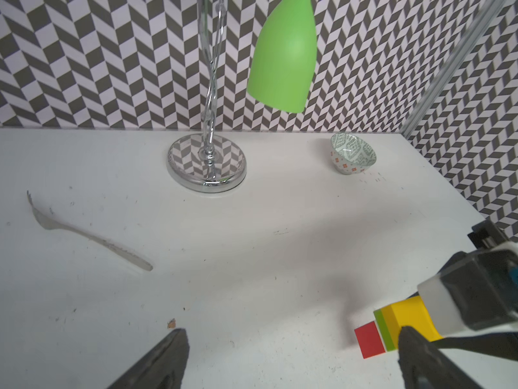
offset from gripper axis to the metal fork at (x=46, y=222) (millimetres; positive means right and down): [-301, 55]
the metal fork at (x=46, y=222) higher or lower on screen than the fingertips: higher
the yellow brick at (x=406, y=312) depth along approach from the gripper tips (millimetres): 69
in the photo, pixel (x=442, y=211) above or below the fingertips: above
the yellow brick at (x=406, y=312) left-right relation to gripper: right
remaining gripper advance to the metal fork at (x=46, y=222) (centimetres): 18.0
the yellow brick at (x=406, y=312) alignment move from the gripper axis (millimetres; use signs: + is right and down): [111, 76]
